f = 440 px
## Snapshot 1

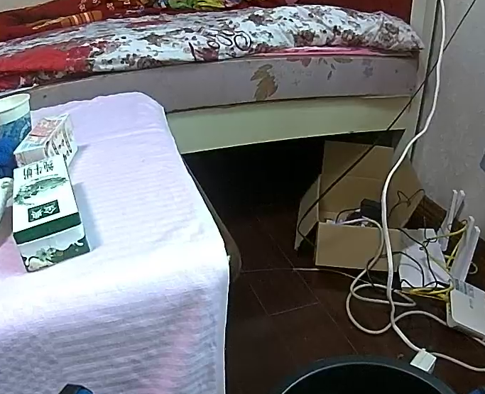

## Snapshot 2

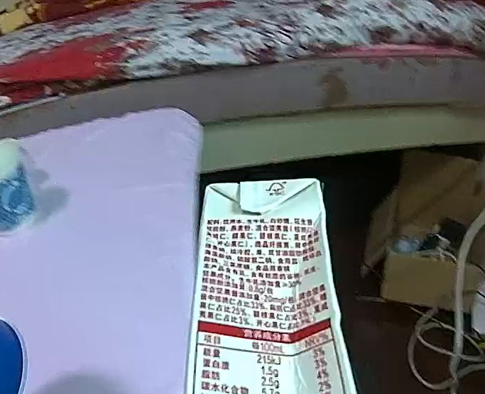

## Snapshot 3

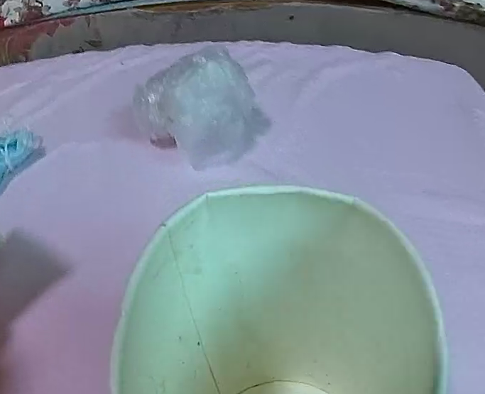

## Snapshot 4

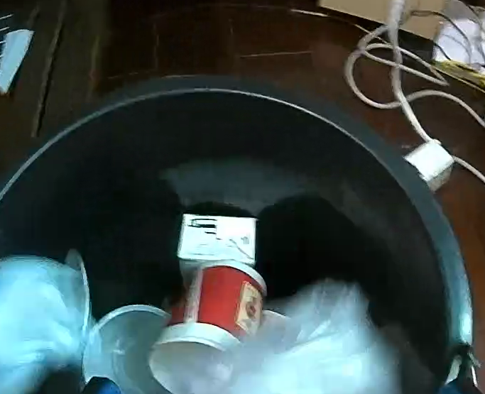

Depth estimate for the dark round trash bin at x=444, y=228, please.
Approx. 0.190 metres
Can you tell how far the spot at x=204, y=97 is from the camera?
Approx. 0.241 metres
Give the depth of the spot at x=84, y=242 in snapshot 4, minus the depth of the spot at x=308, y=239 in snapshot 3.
0.178 metres
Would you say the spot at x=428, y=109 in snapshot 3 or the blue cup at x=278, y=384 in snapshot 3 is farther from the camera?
The spot at x=428, y=109 in snapshot 3
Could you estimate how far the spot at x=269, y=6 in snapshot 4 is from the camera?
Approx. 0.714 metres
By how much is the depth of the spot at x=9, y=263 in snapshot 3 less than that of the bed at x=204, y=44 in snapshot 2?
0.479 metres
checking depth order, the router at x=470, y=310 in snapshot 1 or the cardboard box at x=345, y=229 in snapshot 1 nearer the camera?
The router
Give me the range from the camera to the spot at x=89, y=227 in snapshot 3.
Approx. 0.246 metres
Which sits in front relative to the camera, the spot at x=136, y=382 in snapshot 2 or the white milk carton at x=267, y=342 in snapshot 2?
The white milk carton at x=267, y=342 in snapshot 2
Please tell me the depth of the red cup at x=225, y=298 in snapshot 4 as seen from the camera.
Approx. 0.266 metres
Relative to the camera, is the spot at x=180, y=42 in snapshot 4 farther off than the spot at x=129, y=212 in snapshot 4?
Yep
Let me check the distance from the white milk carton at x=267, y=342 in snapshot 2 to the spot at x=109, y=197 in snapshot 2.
Approx. 0.389 metres
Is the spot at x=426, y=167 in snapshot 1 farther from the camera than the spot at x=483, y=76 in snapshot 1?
Yep
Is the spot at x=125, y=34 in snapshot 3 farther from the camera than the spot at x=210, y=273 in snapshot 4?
Yep
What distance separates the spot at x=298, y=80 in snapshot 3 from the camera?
Approx. 0.357 metres
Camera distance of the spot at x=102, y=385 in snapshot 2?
Approx. 0.256 metres
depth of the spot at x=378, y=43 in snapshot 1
Approx. 0.976 metres
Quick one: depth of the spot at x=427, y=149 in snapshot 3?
Approx. 0.277 metres
